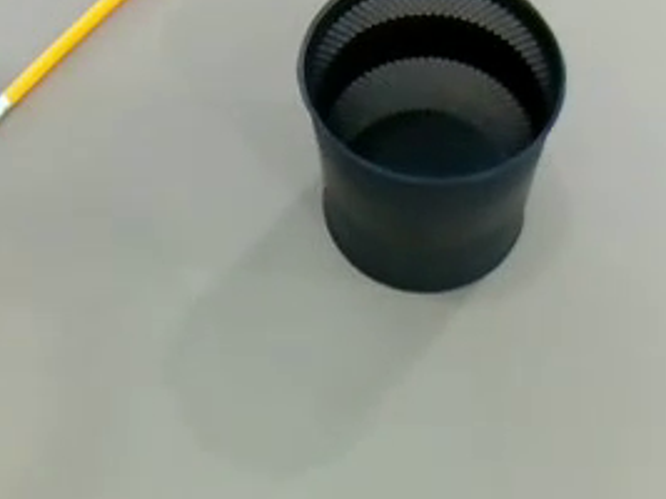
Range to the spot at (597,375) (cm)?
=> 34.1 centimeters.
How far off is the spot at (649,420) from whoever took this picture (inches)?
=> 13.1 inches.
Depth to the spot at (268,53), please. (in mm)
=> 406 millimeters.
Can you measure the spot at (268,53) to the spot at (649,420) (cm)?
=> 22.7 centimeters.
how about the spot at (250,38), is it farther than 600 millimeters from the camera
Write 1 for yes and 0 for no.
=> 0
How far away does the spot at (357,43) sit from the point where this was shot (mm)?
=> 322 millimeters.
